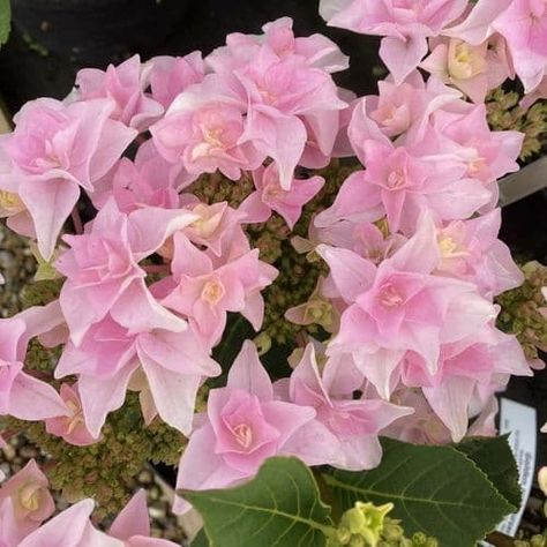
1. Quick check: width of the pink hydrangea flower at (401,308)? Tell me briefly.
My estimate is 6.4 centimetres.
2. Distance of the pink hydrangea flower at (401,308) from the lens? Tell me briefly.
55.0 centimetres or so.
